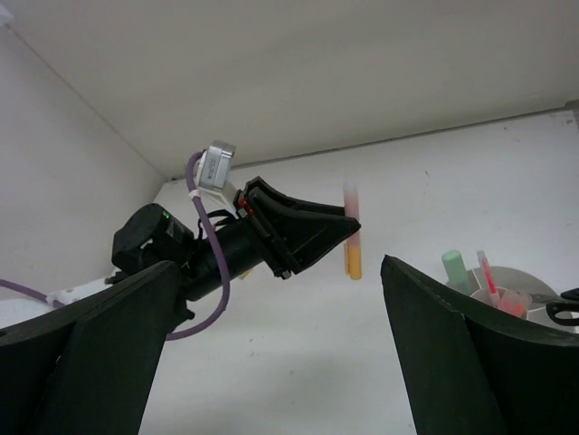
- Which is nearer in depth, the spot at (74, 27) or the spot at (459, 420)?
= spot at (459, 420)
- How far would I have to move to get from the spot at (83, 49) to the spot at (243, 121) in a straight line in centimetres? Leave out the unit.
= 42.9
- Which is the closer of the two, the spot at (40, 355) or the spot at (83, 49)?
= spot at (40, 355)
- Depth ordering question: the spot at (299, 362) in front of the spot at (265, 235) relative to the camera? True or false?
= False
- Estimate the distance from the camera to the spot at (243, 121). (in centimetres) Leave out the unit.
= 93.6
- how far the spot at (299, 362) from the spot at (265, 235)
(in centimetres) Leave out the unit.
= 32.6
